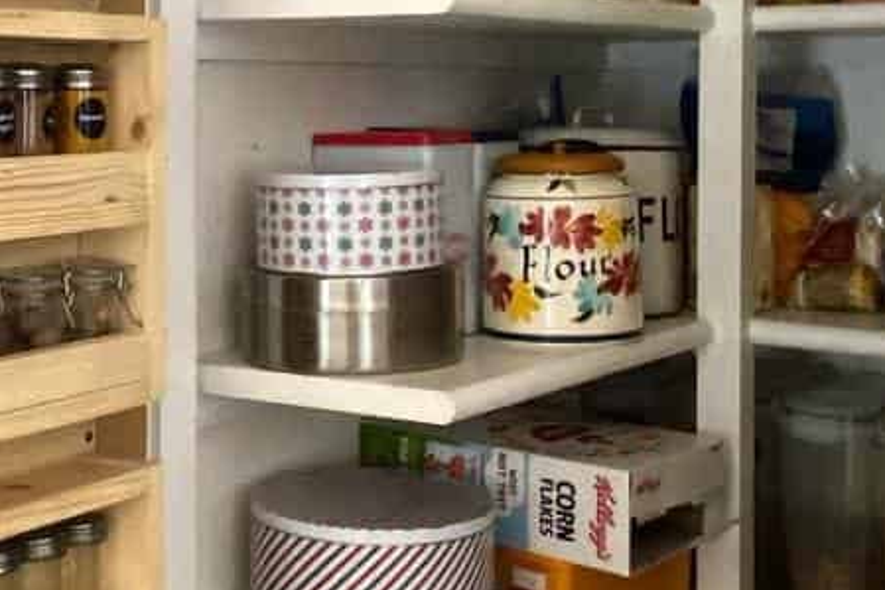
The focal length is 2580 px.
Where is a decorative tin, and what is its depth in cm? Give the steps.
Position in the image: (369, 557)
Edge pixels: (249, 549), (489, 565)
Apparent span = √((489 − 249)² + (565 − 549)²) = 241 px
Actual span ≈ 20.9 cm
Depth = focal length × actual span ÷ apparent span = 2580 × 20.9 ÷ 241 = 223.7 cm
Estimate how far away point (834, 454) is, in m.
2.555
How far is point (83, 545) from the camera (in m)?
2.122
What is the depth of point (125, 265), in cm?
211.8
